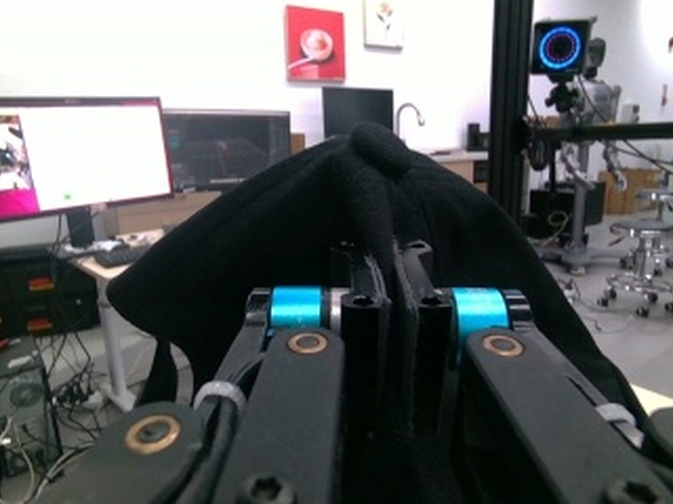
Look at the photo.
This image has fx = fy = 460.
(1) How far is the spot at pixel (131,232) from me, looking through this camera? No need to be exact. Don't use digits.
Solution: Two hundred thirty-four centimetres
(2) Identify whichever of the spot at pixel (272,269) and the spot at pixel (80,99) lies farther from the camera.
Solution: The spot at pixel (80,99)
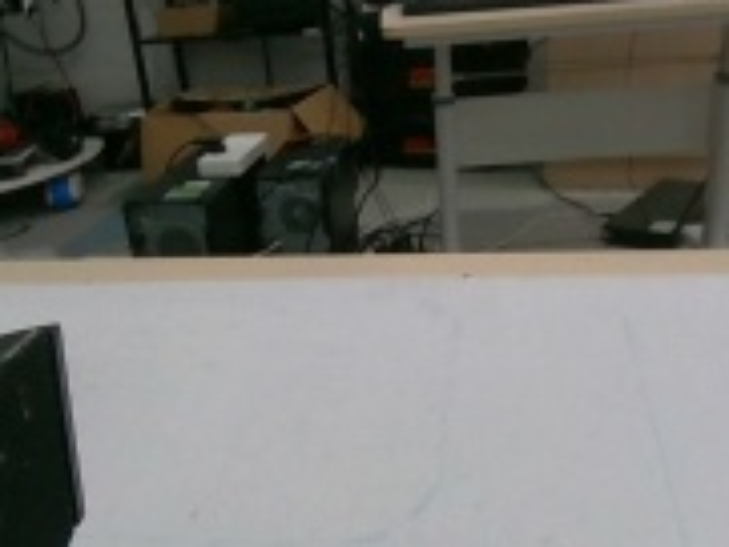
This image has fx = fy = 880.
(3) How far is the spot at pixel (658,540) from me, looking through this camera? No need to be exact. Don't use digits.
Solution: Twenty-four centimetres
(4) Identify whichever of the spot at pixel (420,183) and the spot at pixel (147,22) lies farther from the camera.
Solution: The spot at pixel (147,22)
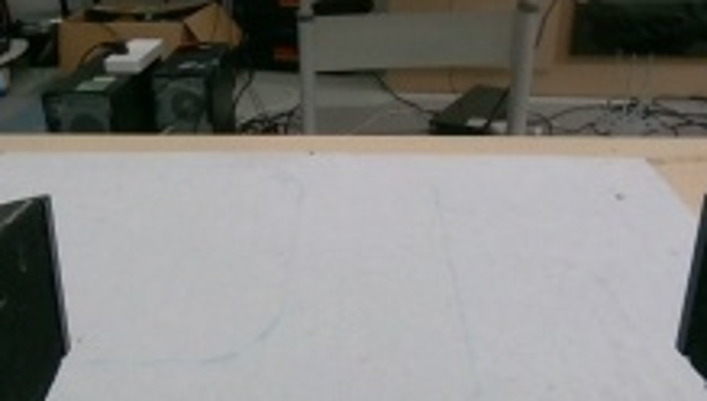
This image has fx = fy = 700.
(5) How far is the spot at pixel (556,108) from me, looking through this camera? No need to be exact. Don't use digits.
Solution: Two hundred fifty-six centimetres
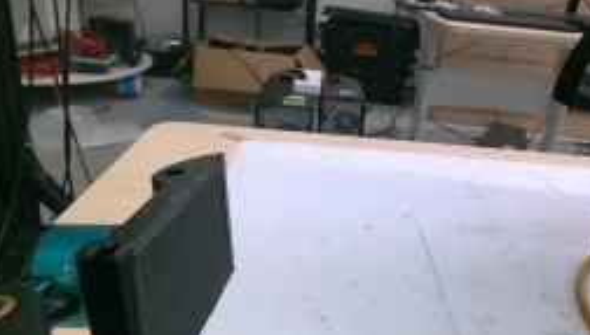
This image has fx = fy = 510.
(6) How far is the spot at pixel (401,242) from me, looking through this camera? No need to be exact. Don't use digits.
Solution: Thirty centimetres
